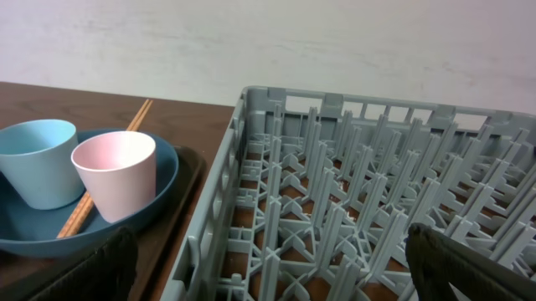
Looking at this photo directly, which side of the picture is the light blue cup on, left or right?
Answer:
left
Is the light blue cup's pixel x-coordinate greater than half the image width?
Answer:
no
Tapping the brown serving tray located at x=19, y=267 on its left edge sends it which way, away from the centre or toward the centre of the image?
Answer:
toward the centre
